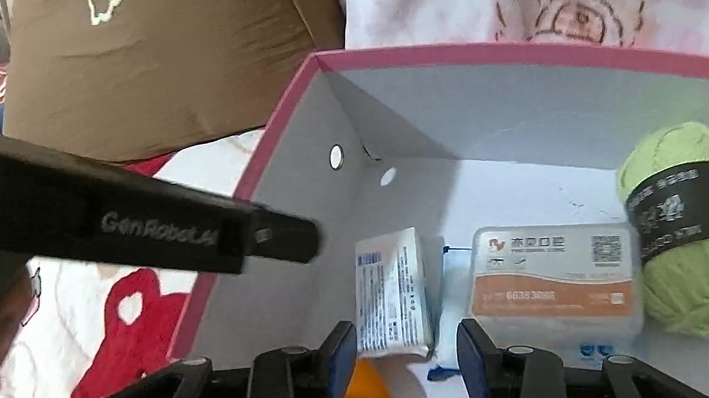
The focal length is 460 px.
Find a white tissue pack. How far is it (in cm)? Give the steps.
Pixel: (394, 289)
Edges: (356, 300), (425, 292)
Apparent size = √((425 - 356)² + (300 - 292)²) = 69 px
Real size ≈ 4.2 cm
Depth = focal length · real size / apparent size = 460 · 4.2 / 69 = 28.0 cm
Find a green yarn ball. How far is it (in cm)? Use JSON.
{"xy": [695, 234], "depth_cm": 18.7}
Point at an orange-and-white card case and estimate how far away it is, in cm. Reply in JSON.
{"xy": [554, 283], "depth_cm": 21.2}
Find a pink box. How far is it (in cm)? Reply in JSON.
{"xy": [561, 59], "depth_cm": 22.4}
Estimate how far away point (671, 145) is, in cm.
21.1
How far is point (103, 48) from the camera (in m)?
0.37
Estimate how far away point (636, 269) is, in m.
0.20
